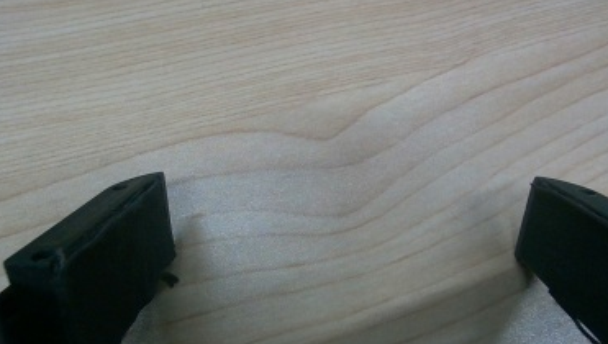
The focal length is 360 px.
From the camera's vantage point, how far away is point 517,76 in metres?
0.15

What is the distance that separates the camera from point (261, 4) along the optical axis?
6.27 inches

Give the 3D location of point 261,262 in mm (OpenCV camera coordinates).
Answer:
(-14, 30, 116)

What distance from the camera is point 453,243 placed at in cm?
12.0

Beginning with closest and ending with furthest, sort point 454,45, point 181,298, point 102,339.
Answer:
1. point 102,339
2. point 181,298
3. point 454,45

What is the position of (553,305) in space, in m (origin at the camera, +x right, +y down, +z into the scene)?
(0.083, 0.044, 0.114)

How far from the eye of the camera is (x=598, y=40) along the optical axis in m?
0.16

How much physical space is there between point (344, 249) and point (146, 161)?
3.02 inches

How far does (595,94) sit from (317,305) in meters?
0.14

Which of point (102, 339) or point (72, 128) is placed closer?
point (102, 339)

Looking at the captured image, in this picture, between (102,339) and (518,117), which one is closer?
(102,339)

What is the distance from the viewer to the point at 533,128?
5.45 inches

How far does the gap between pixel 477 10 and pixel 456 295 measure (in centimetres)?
12.7

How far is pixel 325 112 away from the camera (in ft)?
0.46

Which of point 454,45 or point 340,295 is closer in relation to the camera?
point 340,295

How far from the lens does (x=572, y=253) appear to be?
8.1cm

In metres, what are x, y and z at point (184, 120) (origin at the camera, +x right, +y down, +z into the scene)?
(-0.045, -0.019, 0.135)

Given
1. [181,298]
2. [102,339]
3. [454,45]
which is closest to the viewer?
[102,339]

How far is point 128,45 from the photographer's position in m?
0.15

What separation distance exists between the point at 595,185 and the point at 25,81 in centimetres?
22.0

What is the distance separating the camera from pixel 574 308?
82mm

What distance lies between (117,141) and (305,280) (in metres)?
0.08

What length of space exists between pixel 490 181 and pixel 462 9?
85 millimetres
